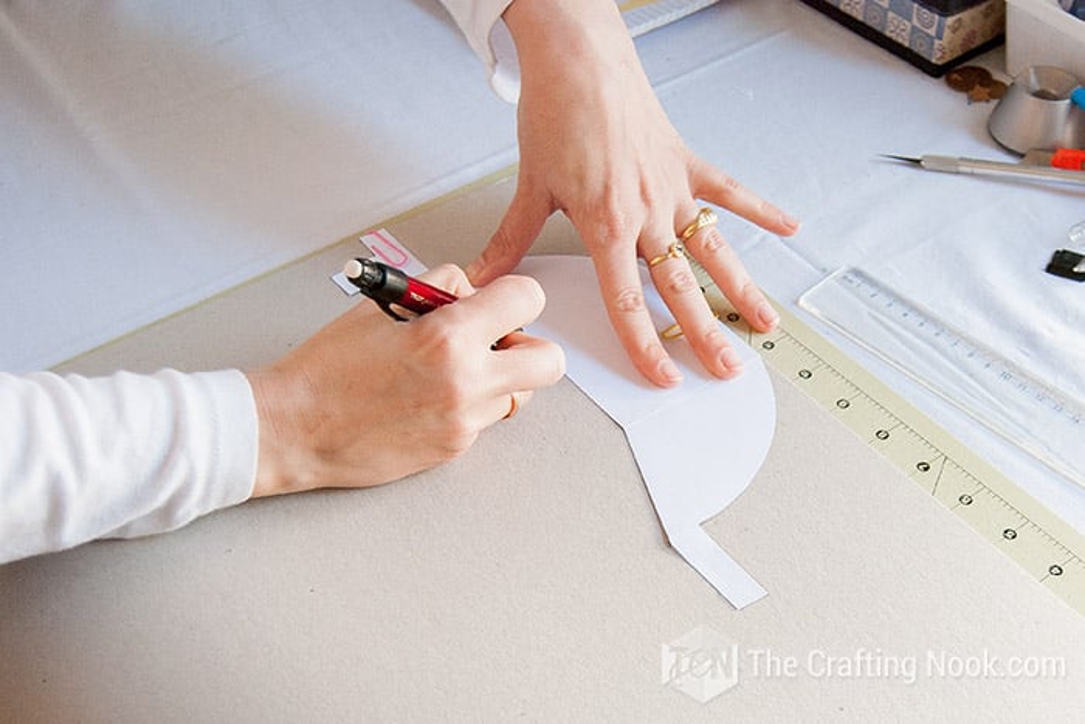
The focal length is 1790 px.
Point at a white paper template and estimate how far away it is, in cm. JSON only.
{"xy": [673, 420], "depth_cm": 85.0}
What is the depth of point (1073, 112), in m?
0.967
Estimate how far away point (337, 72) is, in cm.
106.6
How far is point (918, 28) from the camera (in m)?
1.035
